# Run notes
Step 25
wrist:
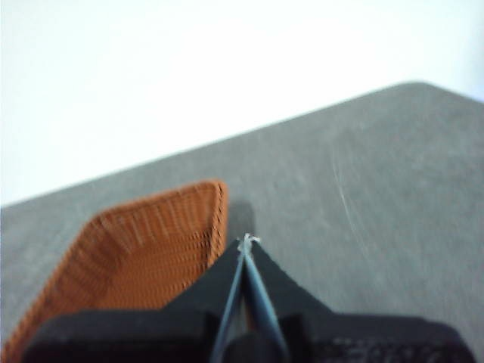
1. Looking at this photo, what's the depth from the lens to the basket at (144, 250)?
45.7 cm
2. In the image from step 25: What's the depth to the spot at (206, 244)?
42.8 cm
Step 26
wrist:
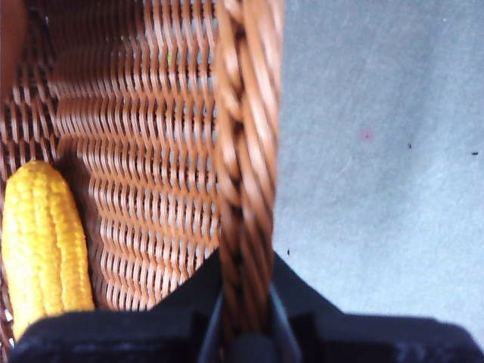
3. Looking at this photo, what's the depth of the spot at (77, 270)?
20.9 cm
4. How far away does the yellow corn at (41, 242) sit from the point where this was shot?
19.7 cm
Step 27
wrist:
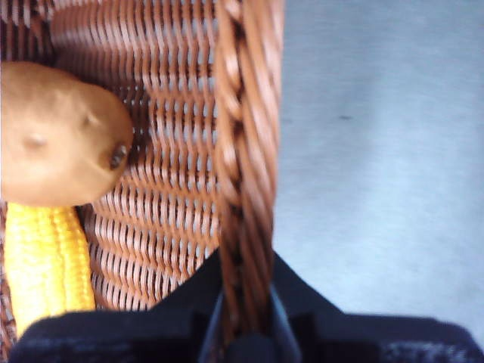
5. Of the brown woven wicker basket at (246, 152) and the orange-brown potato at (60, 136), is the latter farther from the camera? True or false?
true
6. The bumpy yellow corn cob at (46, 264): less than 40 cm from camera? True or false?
true
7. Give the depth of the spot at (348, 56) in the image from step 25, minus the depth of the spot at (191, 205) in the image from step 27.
52.7 cm
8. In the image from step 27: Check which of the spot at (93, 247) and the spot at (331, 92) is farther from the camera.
the spot at (331, 92)
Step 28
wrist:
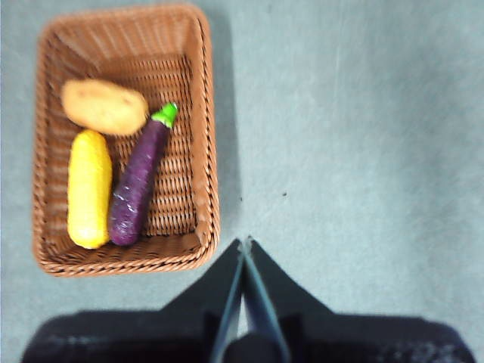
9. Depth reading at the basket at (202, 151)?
35.7 cm
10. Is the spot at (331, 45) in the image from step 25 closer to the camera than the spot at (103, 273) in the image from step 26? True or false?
false
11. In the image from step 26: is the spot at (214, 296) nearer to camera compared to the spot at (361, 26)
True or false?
true
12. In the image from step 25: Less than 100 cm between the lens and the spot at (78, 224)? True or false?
true
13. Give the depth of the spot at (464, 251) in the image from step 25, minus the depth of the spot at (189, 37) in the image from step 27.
15.7 cm
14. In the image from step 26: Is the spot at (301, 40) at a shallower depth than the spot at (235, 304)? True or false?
false
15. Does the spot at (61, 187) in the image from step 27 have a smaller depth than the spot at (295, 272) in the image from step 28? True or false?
true
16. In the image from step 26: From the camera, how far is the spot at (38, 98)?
22.1 cm
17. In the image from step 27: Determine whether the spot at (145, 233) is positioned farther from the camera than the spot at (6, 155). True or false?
true
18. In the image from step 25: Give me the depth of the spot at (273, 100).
73.1 cm
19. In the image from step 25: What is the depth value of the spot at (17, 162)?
74.4 cm
